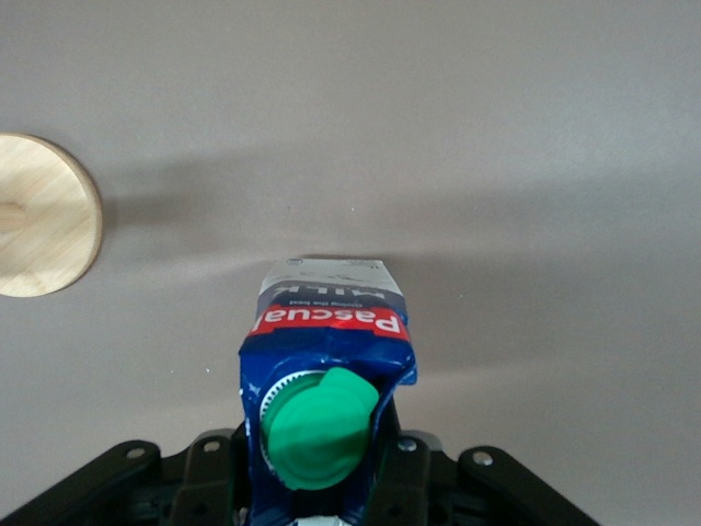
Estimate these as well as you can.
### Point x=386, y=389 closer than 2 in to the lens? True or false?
false

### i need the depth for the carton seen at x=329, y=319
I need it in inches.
5.5

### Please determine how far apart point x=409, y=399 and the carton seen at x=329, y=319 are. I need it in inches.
9.1

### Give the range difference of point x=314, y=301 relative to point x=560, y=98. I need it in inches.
-6.2

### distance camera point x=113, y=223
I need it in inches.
12.8

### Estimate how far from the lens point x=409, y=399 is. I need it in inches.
13.6

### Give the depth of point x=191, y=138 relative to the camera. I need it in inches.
12.5

